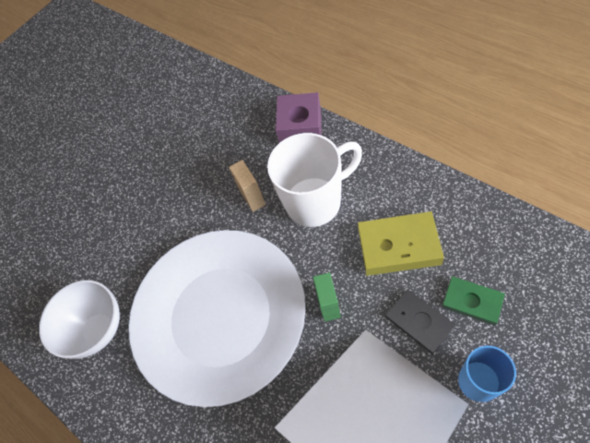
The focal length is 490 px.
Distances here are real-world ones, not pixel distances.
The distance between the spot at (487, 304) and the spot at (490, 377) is 8.4cm.
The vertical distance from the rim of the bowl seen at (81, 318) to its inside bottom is 5.0cm.
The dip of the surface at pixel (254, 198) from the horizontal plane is 90°.
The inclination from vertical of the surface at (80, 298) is 29°.
